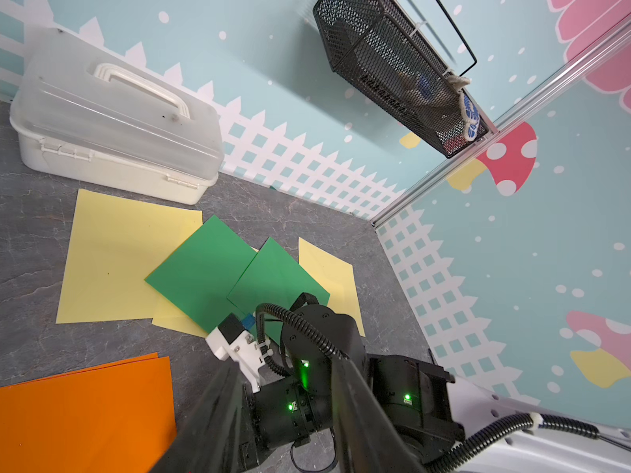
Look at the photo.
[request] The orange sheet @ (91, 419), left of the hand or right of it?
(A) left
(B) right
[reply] (A)
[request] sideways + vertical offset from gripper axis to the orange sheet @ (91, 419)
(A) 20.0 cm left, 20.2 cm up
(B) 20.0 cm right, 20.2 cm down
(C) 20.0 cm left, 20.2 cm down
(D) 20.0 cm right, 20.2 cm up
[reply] (C)
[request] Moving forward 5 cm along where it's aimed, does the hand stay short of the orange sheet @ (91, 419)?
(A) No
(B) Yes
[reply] (B)
